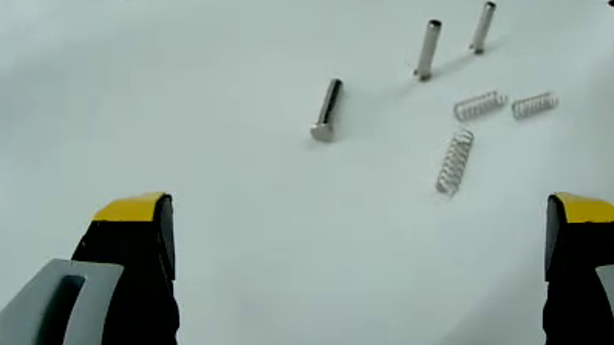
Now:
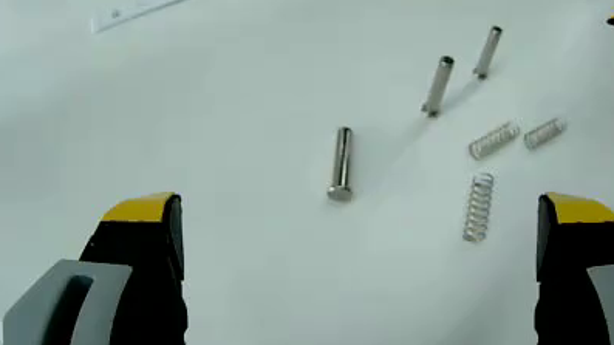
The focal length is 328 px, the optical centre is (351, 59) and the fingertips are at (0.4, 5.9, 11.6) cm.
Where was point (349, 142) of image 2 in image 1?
[339, 92]
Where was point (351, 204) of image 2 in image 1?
[332, 146]
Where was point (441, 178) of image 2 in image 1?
[422, 132]
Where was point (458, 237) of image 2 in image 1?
[432, 188]
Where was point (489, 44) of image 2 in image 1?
[484, 18]
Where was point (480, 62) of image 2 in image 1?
[476, 37]
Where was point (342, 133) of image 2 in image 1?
[333, 84]
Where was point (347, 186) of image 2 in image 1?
[329, 125]
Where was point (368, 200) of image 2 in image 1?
[349, 144]
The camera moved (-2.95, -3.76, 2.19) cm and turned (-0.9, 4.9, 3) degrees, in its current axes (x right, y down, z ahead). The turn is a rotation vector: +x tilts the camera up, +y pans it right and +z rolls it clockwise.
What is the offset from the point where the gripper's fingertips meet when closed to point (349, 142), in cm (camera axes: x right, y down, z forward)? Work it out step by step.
Same point in image 1: (339, 92)
Lens distortion: small
With the camera's turn undone = (339, 92) rotated by (0.9, -4.9, -3) degrees = (312, 88)
Shift in y = 88 - 142 = -54 px
Pixels from centre = 88 - 59 = 29 px
Depth = (focal length * move down - pixels from centre * move ahead) / shift = (328 * (-3.76) - 29 * 2.19) / (-54) = (-1233.28 - 63.51) / (-54) = -1296.79 / (-54) = 24.0 cm
Right of the camera: about -0.1 cm
Down from the camera: about 6.2 cm
From the fingertips = (right, down, depth) - fingertips = (-0.1, 6.2, 24.0) - (0.4, 5.9, 11.6) = (-0.5, 0.3, 12.4) cm
Between the fingers? no
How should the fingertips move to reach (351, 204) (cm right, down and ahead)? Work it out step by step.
Same point in image 1: (332, 146)
Lens distortion: too large to triangulate
Depth: about 20.3 cm
Right of the camera: about 0.1 cm
Down from the camera: about 9.7 cm
From the fingertips = (right, down, depth) - fingertips = (0.1, 9.7, 20.3) - (0.4, 5.9, 11.6) = (-0.3, 3.8, 8.7) cm
Between the fingers? no
